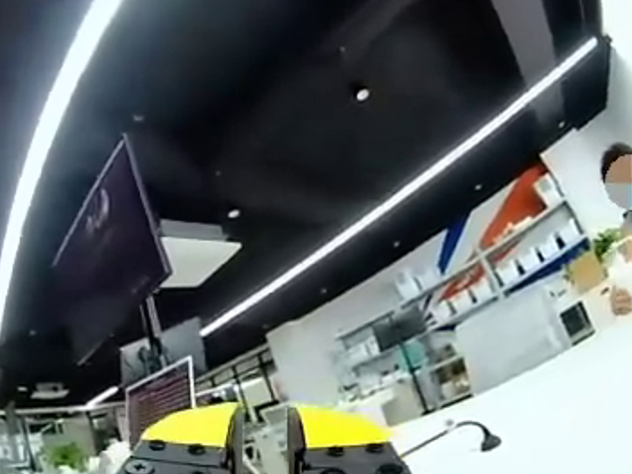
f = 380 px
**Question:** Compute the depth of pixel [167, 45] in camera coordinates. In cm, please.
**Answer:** About 217.2 cm

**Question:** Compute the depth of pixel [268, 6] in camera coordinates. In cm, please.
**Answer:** About 220.2 cm

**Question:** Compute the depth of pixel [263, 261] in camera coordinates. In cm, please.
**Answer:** About 488.6 cm

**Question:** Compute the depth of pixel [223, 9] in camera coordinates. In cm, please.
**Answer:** About 211.4 cm

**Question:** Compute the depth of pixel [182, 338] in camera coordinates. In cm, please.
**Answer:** About 207.3 cm

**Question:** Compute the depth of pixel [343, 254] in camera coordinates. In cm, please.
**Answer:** About 547.4 cm

